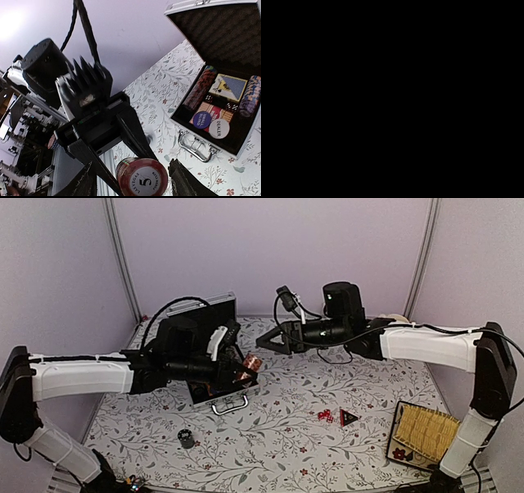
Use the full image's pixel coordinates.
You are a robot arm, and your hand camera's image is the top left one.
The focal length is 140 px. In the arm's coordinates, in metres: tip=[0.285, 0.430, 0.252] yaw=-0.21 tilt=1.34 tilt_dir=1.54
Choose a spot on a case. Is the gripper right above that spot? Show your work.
Case: pixel (228, 36)
Where the gripper would land: (140, 171)
Error right in the picture ≈ 0.187 m
Error up in the picture ≈ 0.211 m
Picture right, in the arm's axes = (cos(yaw), sin(yaw)) = (cos(-0.21), sin(-0.21)) = (0.978, -0.208)
Picture up, in the arm's axes = (-sin(yaw), cos(yaw)) = (0.208, 0.978)
Move = error right · picture right + error up · picture up = 0.187 · (0.978, -0.208) + 0.211 · (0.208, 0.978) = (0.227, 0.167) m
Goal = tip + move = (0.285, 0.430) + (0.227, 0.167) = (0.512, 0.597) m
Distance to move = √(0.227² + 0.167²) = 0.282 m
Lined up (within 0.02 m)? 0.282 ≥ 0.02, so no
